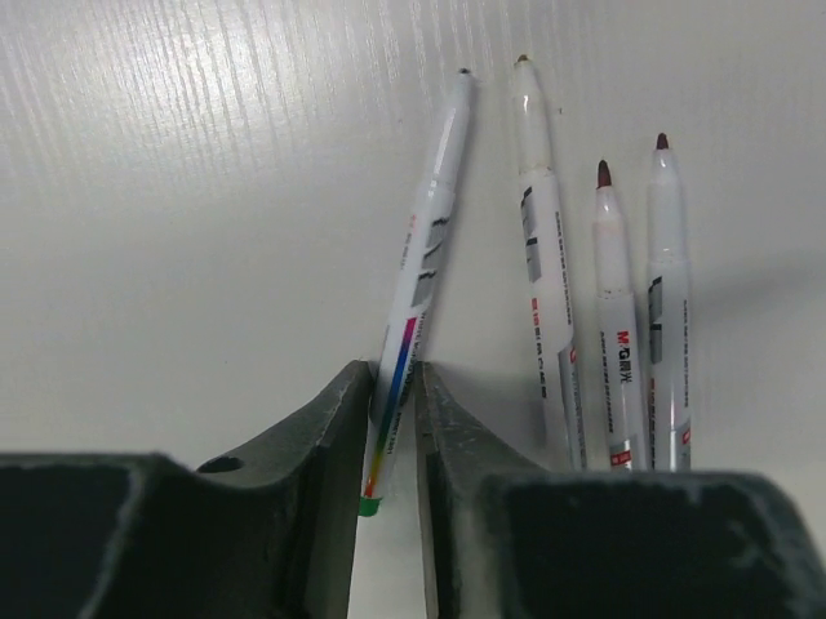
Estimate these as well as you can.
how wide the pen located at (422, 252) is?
10mm.
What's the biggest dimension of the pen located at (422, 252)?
132mm.
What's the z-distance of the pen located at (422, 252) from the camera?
138mm.
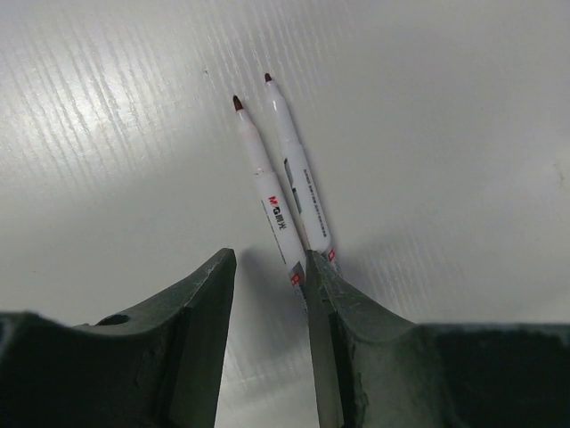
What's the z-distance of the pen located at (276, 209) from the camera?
152mm.
